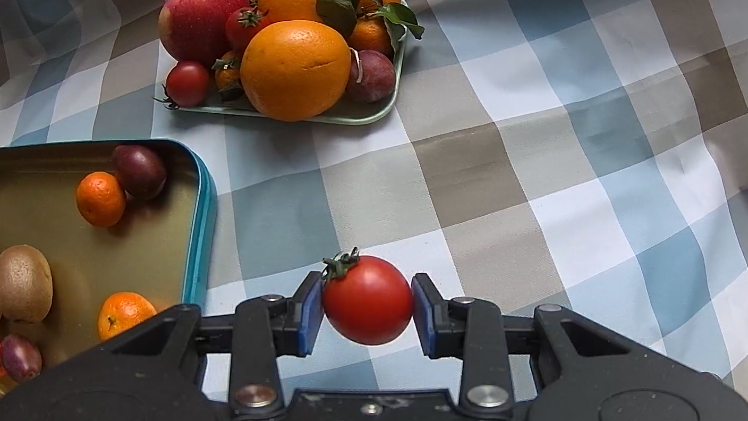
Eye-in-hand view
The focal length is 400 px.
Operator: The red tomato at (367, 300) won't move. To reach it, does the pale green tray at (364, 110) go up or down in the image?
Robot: down
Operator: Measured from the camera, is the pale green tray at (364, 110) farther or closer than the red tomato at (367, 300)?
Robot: farther
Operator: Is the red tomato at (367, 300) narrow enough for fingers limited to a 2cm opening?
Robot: nope
